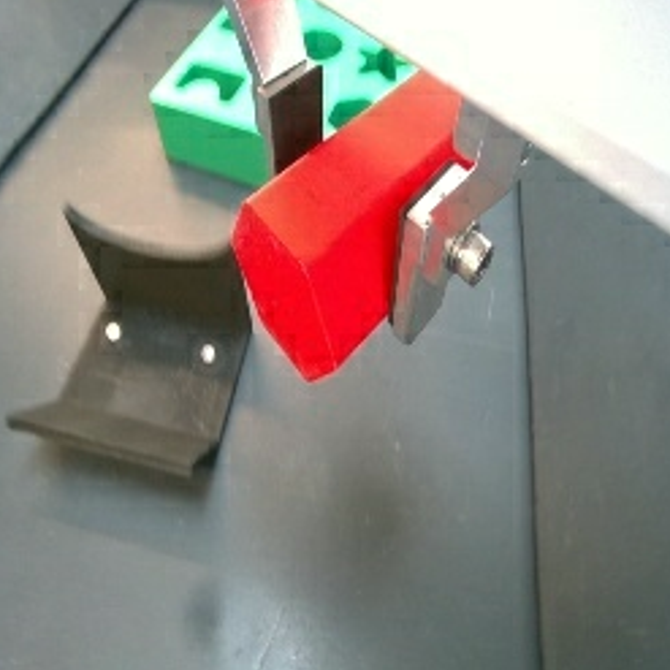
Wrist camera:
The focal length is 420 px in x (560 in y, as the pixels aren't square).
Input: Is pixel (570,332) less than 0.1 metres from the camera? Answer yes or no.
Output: No
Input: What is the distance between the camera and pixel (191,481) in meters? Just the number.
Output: 0.274
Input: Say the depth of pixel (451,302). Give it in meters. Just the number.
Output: 0.342
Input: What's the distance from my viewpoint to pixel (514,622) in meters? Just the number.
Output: 0.239
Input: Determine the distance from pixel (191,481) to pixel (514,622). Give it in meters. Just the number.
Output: 0.205
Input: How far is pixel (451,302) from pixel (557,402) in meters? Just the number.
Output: 0.098
